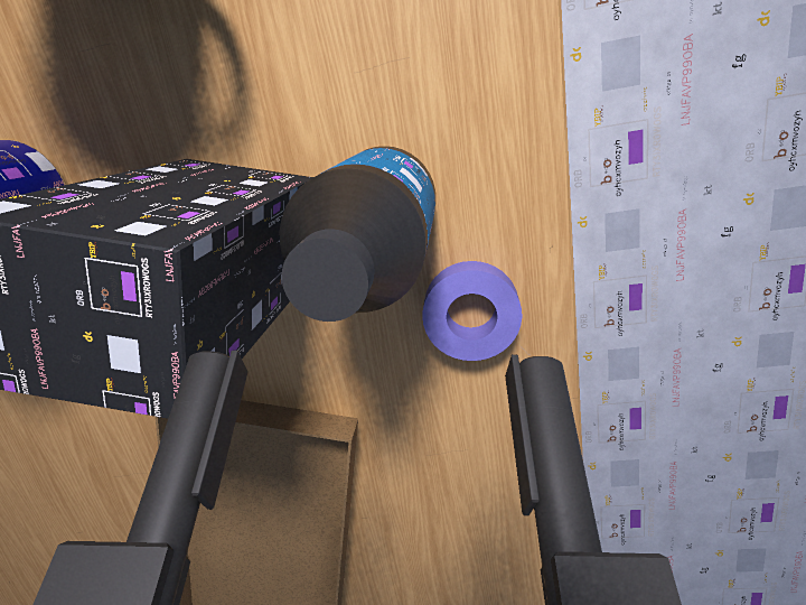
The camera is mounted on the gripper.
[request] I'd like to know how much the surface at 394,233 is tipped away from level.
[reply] Approximately 58°
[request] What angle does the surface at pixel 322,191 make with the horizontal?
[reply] Approximately 58°
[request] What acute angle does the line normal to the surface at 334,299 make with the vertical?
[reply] Approximately 0°
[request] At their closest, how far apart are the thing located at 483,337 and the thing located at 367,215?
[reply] Approximately 3 centimetres
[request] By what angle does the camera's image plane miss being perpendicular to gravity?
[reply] Approximately 23°
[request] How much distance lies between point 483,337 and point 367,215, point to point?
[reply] Approximately 15 centimetres
